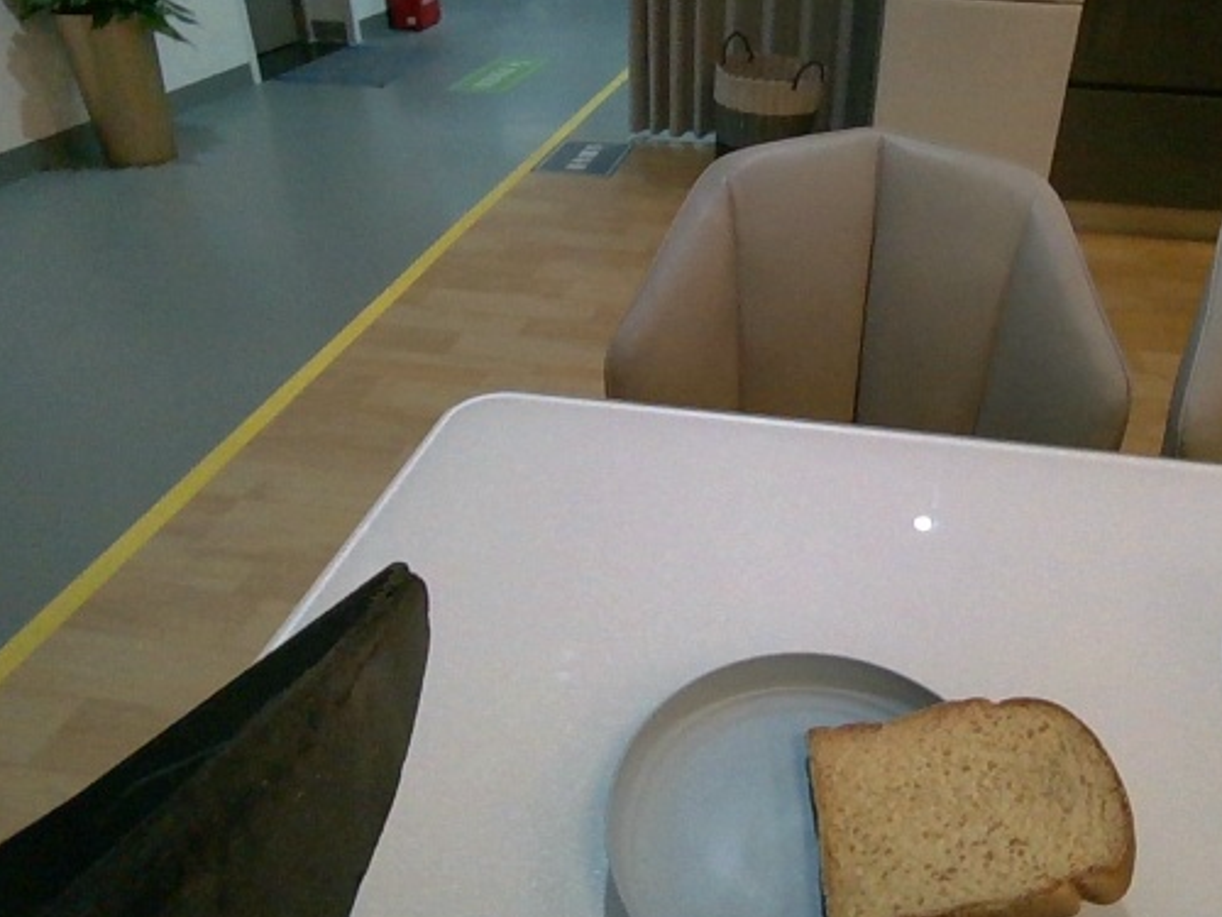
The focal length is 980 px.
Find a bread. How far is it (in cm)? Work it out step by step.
Location: (971, 815)
Edge pixels: (819, 847), (1122, 791)
Size in the image = √((1122 - 819)² + (847 - 791)²) = 308 px
Physical size ≈ 13.3 cm
Depth = focal length · physical size / size in the image = 980 · 13.3 / 308 = 42.3 cm
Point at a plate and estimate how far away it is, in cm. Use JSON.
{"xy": [712, 837], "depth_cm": 45.6}
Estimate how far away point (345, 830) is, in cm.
8.4
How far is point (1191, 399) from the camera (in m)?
0.833
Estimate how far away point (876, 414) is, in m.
0.981
